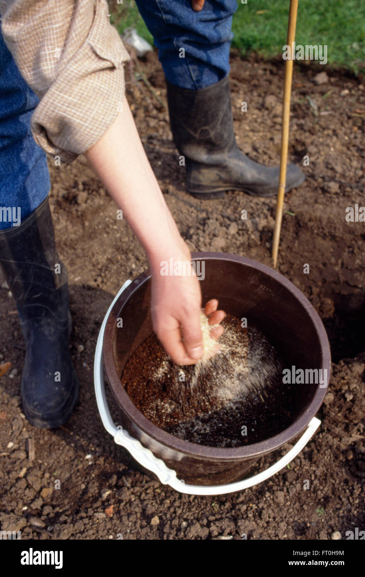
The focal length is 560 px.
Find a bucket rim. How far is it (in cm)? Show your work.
Pixel: (206, 449)
Edges: (104, 371), (329, 376)
Span in pixels = sqrt((329 - 104)^2 + (376 - 371)^2) = 225 px
Real span ≈ 27.1 cm
Distance = focal length * real span / span in pixels = 560 * 27.1 / 225 = 67.4 cm
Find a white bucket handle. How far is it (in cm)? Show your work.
Pixel: (159, 464)
Edges: (96, 394), (260, 481)
Span in pixels = sqrt((260 - 96)^2 + (481 - 394)^2) = 186 px
Real span ≈ 23.6 cm
Distance = focal length * real span / span in pixels = 560 * 23.6 / 186 = 71.1 cm
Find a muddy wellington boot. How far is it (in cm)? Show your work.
Pixel: (217, 145)
Edges: (166, 82), (260, 195)
Span in pixels = sqrt((260 - 166)^2 + (195 - 82)^2) = 147 px
Real span ≈ 29.6 cm
Distance = focal length * real span / span in pixels = 560 * 29.6 / 147 = 112.8 cm
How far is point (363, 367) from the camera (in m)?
0.895
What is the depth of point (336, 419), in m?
0.868
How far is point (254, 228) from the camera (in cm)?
112.4
